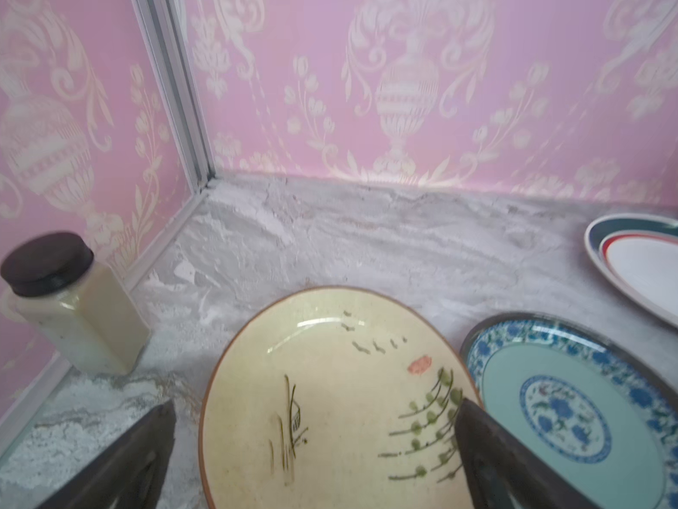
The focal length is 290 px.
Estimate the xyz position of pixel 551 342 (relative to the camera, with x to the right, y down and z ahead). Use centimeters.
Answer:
(17.6, 6.8, 26.0)

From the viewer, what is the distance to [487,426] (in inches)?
3.25

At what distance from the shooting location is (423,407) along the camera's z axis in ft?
0.698

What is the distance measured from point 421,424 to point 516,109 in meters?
0.388

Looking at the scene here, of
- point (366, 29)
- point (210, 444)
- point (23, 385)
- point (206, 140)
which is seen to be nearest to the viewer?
point (210, 444)

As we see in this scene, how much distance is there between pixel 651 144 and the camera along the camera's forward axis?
1.355 feet

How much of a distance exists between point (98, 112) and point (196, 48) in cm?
16.6

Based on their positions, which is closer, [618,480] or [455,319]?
[618,480]

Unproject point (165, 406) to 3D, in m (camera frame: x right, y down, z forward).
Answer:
(-0.055, 0.045, 0.087)

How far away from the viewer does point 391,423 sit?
0.206m

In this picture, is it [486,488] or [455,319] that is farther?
[455,319]

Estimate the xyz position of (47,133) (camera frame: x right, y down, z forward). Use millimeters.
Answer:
(-271, -105, 244)

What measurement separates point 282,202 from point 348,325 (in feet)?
0.707

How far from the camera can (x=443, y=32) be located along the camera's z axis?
35.4 cm

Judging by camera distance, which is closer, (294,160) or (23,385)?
(23,385)

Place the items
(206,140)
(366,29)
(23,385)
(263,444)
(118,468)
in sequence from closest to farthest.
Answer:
(118,468) → (263,444) → (23,385) → (366,29) → (206,140)

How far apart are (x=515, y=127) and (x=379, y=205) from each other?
0.208m

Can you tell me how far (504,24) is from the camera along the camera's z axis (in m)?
0.346

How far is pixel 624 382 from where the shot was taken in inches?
9.38

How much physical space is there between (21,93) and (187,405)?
279mm

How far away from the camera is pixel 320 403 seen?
211 mm

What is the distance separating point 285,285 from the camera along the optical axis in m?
0.296

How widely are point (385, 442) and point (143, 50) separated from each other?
48.1 cm
